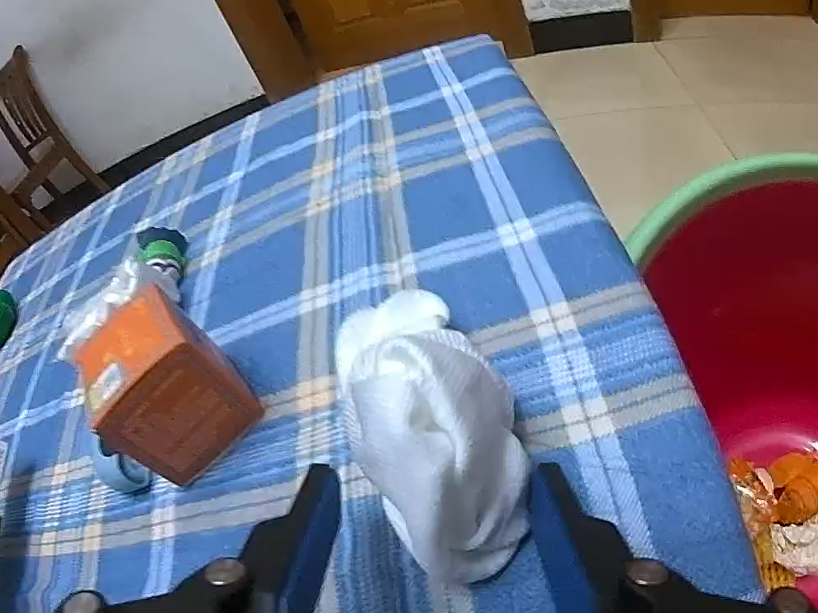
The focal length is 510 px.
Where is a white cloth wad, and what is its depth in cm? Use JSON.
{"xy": [437, 427], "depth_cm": 9.4}
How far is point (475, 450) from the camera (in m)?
0.097
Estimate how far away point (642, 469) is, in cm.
12.4
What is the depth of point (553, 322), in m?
0.161
